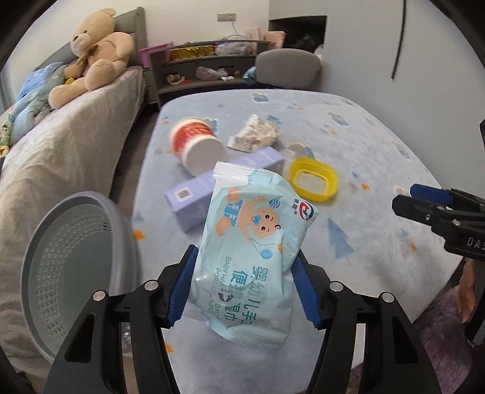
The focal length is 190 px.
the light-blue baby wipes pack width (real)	5.1 centimeters
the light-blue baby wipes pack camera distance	9.5 centimeters
